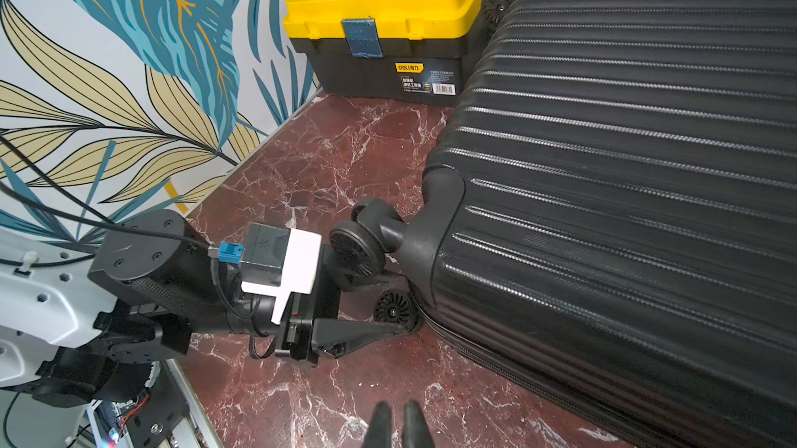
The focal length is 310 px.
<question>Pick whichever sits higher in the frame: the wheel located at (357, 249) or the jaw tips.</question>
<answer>The wheel located at (357, 249).</answer>
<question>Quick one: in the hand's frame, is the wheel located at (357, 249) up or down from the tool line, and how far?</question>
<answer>2.7 cm down.</answer>
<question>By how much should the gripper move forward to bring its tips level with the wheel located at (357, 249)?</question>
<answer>15.5 cm.</answer>
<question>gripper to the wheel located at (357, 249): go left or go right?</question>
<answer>Left.</answer>
